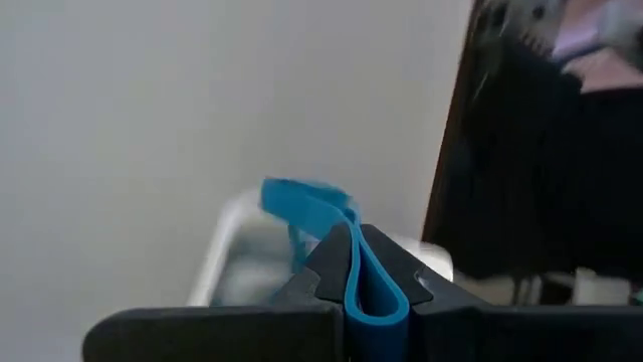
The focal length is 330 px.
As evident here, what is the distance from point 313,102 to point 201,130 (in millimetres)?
104

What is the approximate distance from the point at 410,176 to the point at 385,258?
0.965 feet

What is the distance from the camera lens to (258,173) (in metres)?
0.280

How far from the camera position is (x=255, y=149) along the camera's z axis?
0.278 meters

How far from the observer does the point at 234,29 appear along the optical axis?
0.267m

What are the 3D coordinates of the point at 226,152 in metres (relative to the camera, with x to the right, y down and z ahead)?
(-0.081, -0.026, 0.267)

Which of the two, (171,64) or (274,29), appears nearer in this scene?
(171,64)

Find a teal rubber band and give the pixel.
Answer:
[367,296]

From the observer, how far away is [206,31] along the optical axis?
25.7 centimetres

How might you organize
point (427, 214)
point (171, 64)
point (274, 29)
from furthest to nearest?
1. point (427, 214)
2. point (274, 29)
3. point (171, 64)

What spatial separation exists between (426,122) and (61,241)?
0.348 metres

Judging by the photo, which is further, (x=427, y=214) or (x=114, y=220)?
(x=427, y=214)

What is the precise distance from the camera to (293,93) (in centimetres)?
29.3

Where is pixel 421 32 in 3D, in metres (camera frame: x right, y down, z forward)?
(0.108, -0.170, 0.362)

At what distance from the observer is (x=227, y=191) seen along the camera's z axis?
0.881 feet

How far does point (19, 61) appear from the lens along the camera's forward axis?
0.675ft

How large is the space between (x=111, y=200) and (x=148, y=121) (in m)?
0.063

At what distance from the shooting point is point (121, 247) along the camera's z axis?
23.4cm
